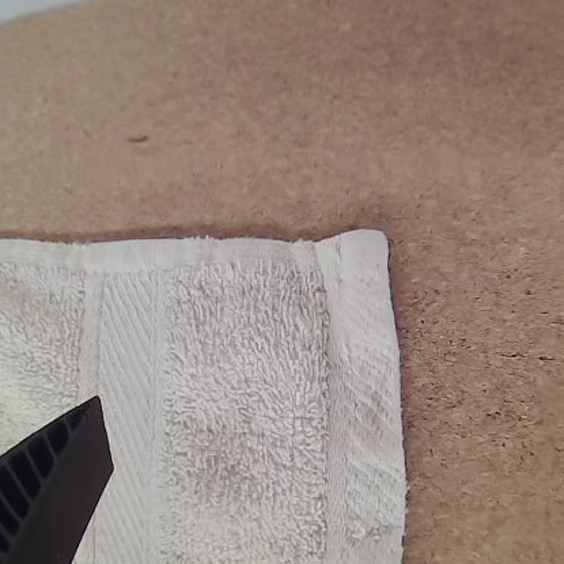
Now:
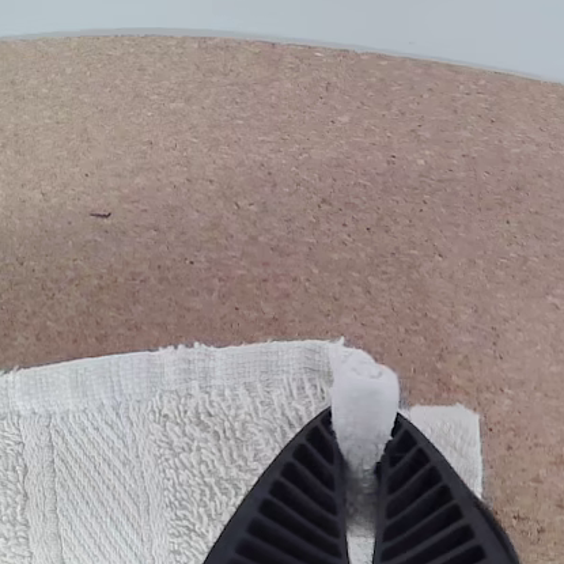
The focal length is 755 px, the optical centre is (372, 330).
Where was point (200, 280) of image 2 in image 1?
[231, 179]
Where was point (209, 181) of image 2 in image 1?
[231, 95]
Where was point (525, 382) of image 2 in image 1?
[537, 232]
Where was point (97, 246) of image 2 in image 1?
[137, 166]
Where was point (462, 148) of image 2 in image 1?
[455, 35]
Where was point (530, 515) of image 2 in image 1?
[557, 357]
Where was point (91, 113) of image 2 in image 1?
[121, 58]
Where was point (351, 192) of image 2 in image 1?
[358, 85]
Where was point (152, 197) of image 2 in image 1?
[182, 117]
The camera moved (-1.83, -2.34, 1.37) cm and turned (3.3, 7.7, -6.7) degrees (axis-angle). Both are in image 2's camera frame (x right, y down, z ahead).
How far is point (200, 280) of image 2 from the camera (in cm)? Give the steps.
Match in image 1: (231, 179)
Lens distortion: too large to triangulate
Depth ≈ 18.2 cm
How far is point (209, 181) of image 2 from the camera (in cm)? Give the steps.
Match in image 1: (231, 95)
Lens distortion: too large to triangulate
Depth ≈ 18.8 cm
